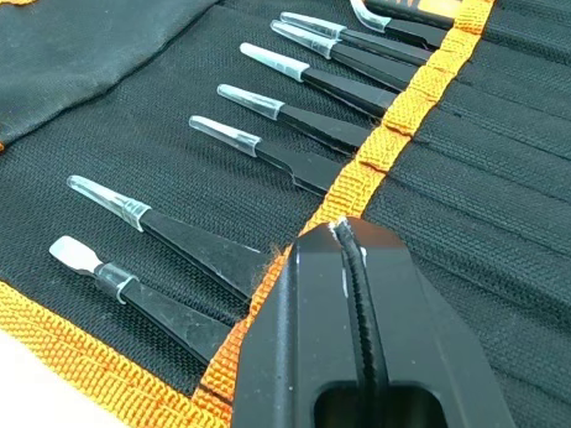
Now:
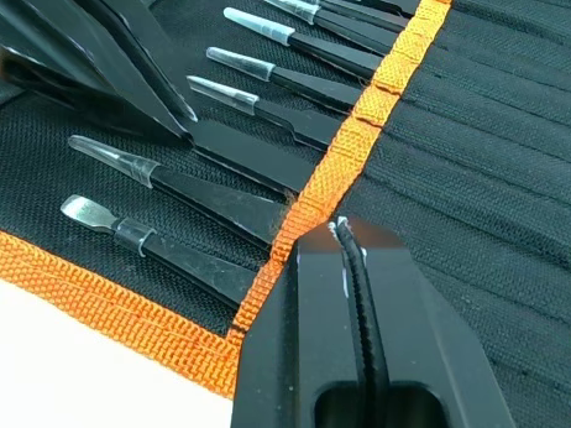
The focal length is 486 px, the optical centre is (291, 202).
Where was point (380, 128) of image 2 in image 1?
[384, 173]
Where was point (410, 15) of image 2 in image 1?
[435, 47]
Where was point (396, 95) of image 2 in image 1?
[406, 137]
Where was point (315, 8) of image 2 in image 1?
[333, 41]
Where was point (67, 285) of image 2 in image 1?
[41, 331]
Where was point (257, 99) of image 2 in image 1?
[259, 141]
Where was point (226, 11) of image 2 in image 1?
[243, 47]
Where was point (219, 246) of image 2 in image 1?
[198, 297]
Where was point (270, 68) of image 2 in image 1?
[278, 107]
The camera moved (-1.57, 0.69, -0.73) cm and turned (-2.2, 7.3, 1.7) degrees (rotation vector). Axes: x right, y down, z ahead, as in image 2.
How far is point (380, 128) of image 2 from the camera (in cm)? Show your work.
Match in image 1: (384, 173)
Lens distortion: small
Corrected for the turn = (384, 173) rotated by (2.2, -7.3, -1.7) degrees = (320, 153)
Disparity in x = 320 - 380 = -60 px
Pixels from centre = 320 - 291 = 29 px
Depth = (focal length · move right - pixels from centre · move ahead) / disparity = (486 · (-1.57) - 29 · (-0.73)) / (-60) = (-763.02 - (-21.17)) / (-60) = -741.85 / (-60) = 12.4 cm
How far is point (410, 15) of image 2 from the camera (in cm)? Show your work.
Match in image 1: (435, 47)
Lens distortion: small
Corrected for the turn = (435, 47) rotated by (2.2, -7.3, -1.7) degrees = (366, 28)
Disparity in x = 366 - 410 = -44 px
Pixels from centre = 366 - 291 = 75 px
Depth = (focal length · move right - pixels from centre · move ahead) / disparity = (486 · (-1.57) - 75 · (-0.73)) / (-44) = (-763.02 - (-54.75)) / (-44) = -708.27 / (-44) = 16.1 cm
